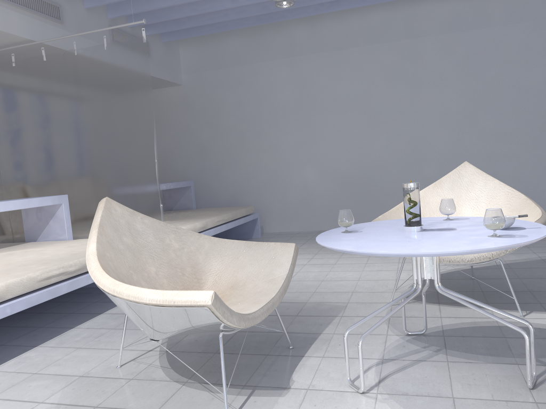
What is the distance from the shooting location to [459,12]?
17.0 feet

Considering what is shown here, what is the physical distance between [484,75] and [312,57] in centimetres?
195

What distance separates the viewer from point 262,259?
7.13 ft

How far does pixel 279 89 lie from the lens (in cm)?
584

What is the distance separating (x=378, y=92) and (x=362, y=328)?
3.80 meters

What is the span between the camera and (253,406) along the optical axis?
1.65 m

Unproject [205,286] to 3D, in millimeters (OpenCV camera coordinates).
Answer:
(-309, 372, 2147)

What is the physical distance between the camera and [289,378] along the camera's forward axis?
184cm

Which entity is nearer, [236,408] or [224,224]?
[236,408]

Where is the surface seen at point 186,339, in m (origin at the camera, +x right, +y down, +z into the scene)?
(-0.44, 0.68, 2.38)

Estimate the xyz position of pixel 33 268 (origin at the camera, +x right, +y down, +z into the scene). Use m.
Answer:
(-1.26, 0.34, 2.50)

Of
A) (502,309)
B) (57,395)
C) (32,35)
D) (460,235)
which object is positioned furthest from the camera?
(32,35)

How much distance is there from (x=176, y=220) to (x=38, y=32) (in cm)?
196

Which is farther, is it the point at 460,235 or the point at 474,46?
the point at 474,46

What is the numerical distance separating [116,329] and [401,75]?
423 cm

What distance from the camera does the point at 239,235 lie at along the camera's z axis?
5735 mm

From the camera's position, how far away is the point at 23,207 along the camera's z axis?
10.9 ft

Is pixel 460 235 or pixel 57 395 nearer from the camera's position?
pixel 460 235

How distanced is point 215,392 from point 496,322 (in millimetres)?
1362

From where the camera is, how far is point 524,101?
507 cm

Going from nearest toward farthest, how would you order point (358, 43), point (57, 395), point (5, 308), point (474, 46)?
point (57, 395) → point (5, 308) → point (474, 46) → point (358, 43)

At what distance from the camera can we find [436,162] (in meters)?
5.39

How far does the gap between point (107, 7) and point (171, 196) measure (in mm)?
2236
